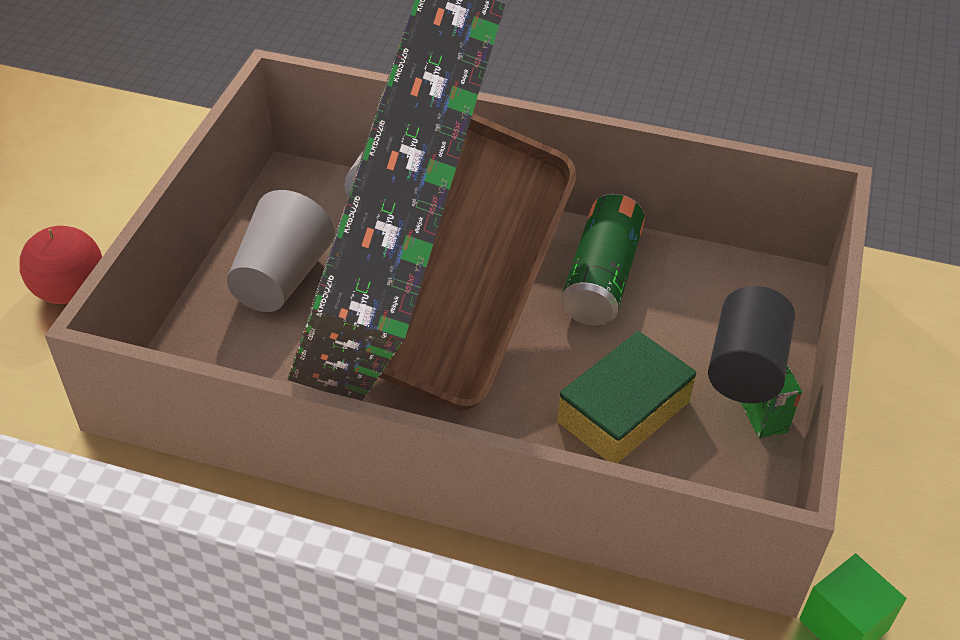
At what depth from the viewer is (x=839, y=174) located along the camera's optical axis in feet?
3.504

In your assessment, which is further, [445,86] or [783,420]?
[783,420]

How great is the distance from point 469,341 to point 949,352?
0.439 metres

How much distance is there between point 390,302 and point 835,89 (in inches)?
83.69

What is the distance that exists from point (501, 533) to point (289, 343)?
0.907ft

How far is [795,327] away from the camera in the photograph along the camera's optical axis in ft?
3.580

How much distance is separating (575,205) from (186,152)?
38.0cm

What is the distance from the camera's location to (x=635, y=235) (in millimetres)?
1114

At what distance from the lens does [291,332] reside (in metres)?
1.076

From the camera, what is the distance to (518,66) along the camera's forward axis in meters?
2.689

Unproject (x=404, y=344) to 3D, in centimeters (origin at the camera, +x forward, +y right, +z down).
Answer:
(102.0, -6.5, 2.1)

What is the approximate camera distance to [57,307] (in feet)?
3.594

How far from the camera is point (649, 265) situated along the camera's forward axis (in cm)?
114.3

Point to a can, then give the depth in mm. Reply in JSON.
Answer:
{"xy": [603, 260], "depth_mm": 1071}

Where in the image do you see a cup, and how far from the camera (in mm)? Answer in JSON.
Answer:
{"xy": [279, 249], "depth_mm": 1053}

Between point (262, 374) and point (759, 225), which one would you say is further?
point (759, 225)

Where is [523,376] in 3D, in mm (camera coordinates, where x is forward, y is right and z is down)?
(1045, 38, 50)

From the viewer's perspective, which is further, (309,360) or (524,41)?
(524,41)

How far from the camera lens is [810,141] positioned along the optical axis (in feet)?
8.280
